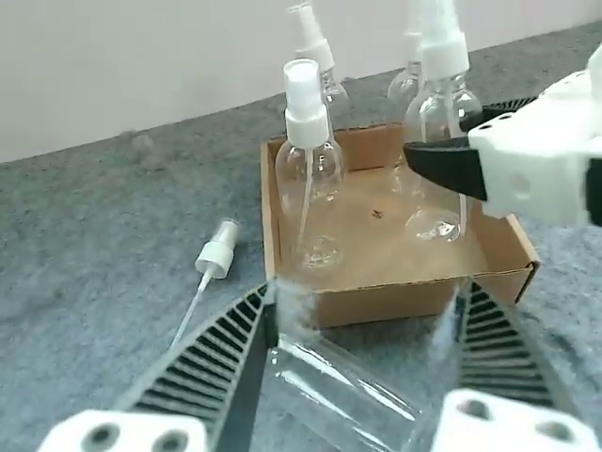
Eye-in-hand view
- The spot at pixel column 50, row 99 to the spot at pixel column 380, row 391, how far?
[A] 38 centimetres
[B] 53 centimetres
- [A] 38 centimetres
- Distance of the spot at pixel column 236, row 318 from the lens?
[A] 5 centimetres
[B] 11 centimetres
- [B] 11 centimetres
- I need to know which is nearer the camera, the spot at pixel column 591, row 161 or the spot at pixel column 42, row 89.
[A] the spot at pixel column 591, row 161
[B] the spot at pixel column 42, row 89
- [A] the spot at pixel column 591, row 161
